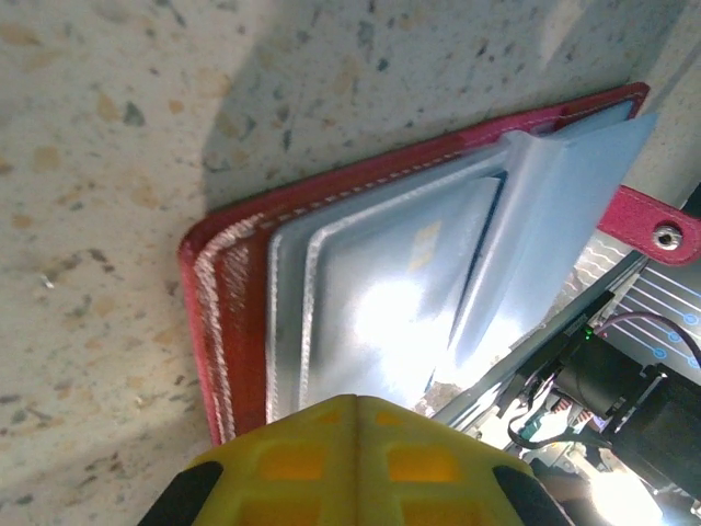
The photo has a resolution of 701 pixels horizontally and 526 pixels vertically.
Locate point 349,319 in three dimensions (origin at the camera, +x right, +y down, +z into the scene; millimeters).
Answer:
(0, 11, 81)

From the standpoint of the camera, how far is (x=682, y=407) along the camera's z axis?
1.091 ft

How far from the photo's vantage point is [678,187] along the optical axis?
1.293 ft

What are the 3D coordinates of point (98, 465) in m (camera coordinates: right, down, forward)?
(-0.043, 0.034, 0.071)

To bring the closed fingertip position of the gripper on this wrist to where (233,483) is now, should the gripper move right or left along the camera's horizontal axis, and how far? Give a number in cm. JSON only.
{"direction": "left", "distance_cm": 1.7}

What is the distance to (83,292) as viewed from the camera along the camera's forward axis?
0.052 metres

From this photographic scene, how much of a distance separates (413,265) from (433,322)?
0.103ft

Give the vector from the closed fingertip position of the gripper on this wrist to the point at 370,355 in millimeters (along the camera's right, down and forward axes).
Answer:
(3, -13, 4)

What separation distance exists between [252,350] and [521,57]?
80 mm

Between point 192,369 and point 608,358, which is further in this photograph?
point 608,358

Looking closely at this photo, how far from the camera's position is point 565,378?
15.71 inches

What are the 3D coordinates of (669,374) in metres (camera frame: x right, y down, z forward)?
(0.268, 0.094, 0.354)

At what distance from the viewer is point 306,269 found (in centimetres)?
6.6

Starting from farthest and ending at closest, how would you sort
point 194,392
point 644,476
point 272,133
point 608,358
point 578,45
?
1. point 608,358
2. point 644,476
3. point 578,45
4. point 194,392
5. point 272,133

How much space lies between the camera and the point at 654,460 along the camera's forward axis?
332mm

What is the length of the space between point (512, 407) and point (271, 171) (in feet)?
1.229

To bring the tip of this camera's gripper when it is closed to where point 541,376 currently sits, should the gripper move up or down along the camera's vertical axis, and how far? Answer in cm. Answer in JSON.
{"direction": "down", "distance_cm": 6.7}

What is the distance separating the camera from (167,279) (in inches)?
2.35

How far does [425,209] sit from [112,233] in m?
0.051

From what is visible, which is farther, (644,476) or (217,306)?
(644,476)

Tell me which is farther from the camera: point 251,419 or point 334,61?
point 251,419

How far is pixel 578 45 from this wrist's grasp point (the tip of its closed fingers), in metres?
0.104

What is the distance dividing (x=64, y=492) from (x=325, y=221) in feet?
0.204

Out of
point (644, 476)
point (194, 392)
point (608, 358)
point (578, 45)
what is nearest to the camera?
point (194, 392)

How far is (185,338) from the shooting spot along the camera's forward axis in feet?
0.224

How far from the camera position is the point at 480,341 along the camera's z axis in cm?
13.9
